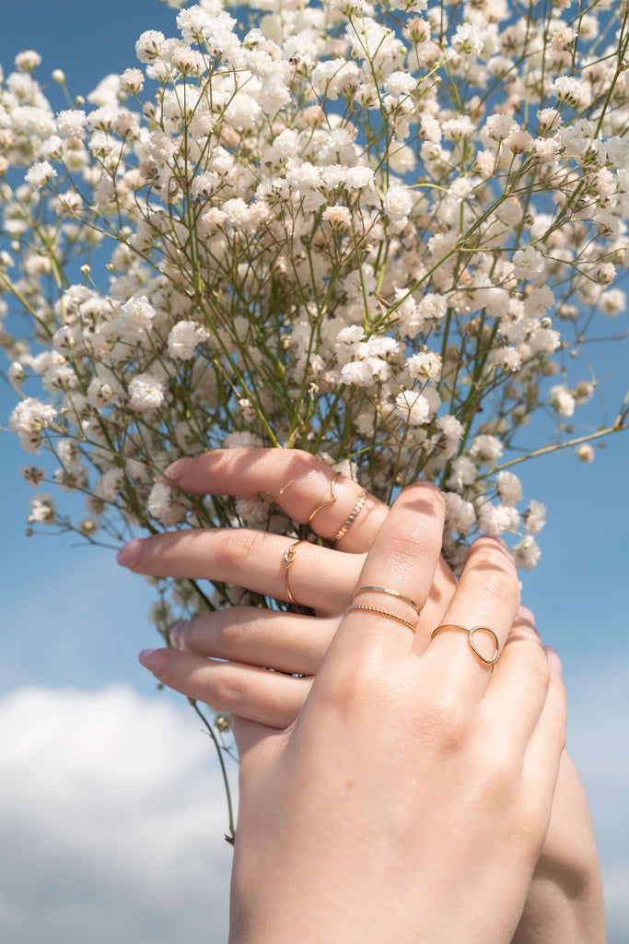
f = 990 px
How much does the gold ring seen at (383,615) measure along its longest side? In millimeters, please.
18 millimeters
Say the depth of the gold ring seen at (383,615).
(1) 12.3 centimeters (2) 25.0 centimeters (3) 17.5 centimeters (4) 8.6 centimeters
2
